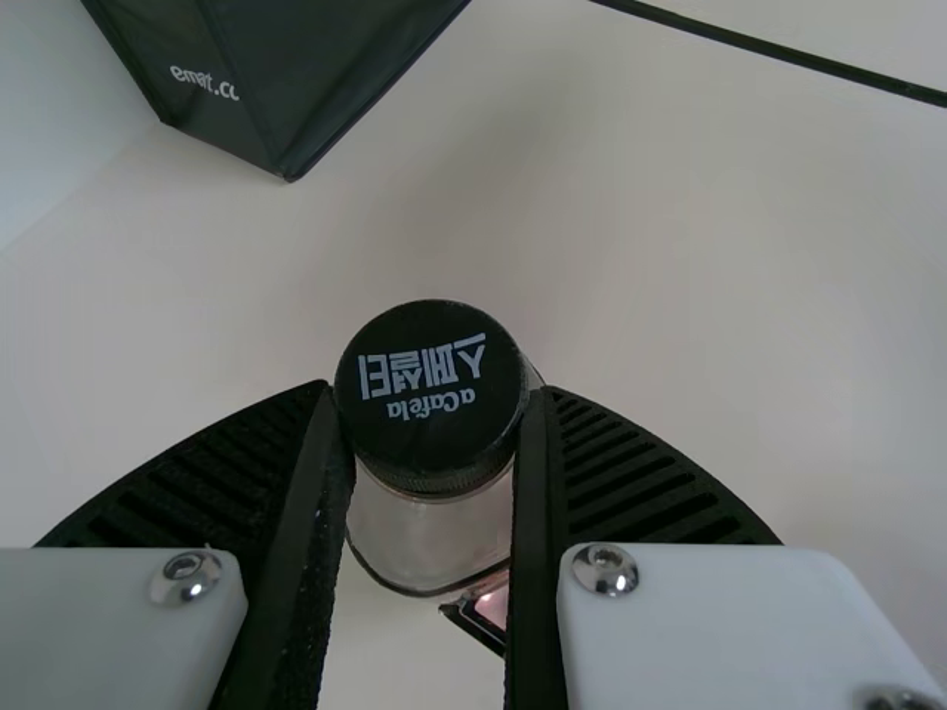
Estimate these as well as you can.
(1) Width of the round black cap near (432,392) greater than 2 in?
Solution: Nope
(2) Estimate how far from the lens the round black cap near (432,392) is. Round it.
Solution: 12 cm
